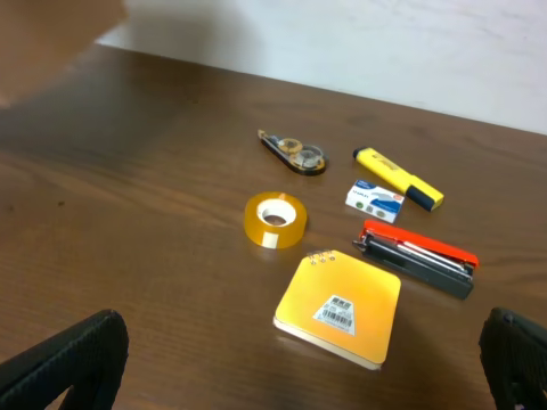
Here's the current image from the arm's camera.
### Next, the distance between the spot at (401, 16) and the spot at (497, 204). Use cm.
The straight-line distance between the spot at (401, 16) and the spot at (497, 204) is 29.2 cm.

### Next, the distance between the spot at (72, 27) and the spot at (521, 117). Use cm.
The straight-line distance between the spot at (72, 27) and the spot at (521, 117) is 59.6 cm.

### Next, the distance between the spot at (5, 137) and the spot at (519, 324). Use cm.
The straight-line distance between the spot at (5, 137) and the spot at (519, 324) is 48.3 cm.

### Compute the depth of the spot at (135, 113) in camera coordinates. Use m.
Looking through the camera, the spot at (135, 113) is about 0.474 m away.

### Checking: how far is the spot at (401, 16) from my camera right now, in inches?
Along the camera's viewing axis, the spot at (401, 16) is 19.8 in out.

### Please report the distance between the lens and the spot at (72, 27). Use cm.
The range from the camera to the spot at (72, 27) is 28.2 cm.

